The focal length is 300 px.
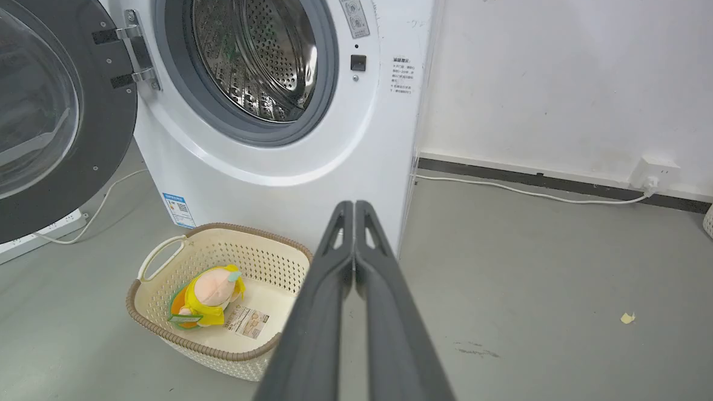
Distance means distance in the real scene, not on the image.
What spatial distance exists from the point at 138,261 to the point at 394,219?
664 millimetres

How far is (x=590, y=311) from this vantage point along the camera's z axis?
646 millimetres

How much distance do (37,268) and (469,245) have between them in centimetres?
113.1

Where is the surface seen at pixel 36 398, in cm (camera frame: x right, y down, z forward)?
(-57.2, 35.6, 48.4)

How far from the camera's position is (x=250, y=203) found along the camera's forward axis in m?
0.64

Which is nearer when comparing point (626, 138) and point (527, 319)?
point (527, 319)

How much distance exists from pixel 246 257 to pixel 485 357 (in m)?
0.52

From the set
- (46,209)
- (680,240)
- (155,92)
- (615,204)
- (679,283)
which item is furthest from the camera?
(615,204)

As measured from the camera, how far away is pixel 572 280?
2.332ft

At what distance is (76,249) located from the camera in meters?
0.77

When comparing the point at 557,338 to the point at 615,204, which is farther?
the point at 615,204

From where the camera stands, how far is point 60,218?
0.49 meters

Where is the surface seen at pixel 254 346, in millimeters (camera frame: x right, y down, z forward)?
(-196, 280, 569)

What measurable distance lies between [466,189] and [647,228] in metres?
0.51

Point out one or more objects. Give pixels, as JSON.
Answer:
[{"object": "white power strip", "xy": [34, 240]}]

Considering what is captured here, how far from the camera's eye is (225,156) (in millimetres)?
608

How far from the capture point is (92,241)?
2.590 ft

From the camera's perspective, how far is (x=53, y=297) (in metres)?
0.65
